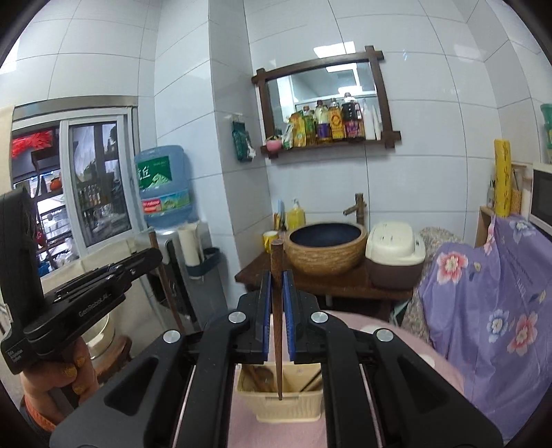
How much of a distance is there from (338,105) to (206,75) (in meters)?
0.664

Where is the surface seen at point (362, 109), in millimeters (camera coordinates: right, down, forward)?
(409, -537, 851)

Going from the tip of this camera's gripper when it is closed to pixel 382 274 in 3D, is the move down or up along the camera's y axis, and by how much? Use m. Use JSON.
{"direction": "down", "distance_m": 0.141}

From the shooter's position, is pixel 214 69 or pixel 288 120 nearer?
pixel 214 69

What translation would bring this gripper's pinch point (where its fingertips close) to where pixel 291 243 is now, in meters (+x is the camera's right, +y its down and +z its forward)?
(0.060, 0.053, 0.756)

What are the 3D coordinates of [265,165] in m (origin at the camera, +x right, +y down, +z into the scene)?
(-0.069, -0.338, 1.232)

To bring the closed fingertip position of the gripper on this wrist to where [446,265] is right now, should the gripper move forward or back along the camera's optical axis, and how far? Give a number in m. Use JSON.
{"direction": "forward", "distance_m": 0.434}

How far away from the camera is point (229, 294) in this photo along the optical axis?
1131 millimetres

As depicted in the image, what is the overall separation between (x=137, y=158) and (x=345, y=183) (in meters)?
1.043

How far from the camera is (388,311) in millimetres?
711

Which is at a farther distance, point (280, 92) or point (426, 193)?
point (280, 92)

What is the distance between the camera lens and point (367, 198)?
3.425 ft

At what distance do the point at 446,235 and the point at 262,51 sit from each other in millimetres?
1463

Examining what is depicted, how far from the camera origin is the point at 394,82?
784 mm

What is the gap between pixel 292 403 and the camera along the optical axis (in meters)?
0.252

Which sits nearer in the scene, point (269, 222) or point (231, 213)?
point (231, 213)

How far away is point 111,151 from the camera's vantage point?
856 millimetres

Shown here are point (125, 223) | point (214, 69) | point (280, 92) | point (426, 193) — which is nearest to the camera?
point (214, 69)

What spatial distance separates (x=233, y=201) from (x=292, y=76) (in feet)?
2.611

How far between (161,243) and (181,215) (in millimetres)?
179

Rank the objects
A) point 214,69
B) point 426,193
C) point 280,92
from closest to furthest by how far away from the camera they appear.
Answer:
point 214,69 → point 426,193 → point 280,92

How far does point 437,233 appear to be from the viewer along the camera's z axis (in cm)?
79.6

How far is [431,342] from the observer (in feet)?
1.739

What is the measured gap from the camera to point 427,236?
2.639ft

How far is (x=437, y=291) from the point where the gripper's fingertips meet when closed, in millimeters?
736

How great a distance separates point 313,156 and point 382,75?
2.012 feet

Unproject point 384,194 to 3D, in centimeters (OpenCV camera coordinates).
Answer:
(56.0, -14.3, 100.0)
